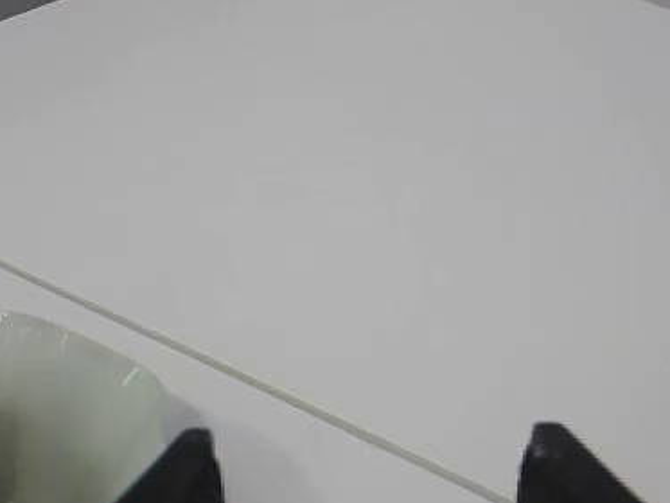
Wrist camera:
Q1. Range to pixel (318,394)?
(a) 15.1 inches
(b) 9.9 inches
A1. a

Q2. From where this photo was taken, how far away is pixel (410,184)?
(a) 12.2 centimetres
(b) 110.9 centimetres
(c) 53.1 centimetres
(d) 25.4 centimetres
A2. c

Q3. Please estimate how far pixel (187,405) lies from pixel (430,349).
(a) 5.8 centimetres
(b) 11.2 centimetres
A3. b

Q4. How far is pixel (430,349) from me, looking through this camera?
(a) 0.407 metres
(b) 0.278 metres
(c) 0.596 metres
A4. a

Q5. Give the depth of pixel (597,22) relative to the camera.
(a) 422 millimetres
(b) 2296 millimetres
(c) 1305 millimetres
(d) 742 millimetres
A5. d

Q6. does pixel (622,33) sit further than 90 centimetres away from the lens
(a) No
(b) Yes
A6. a

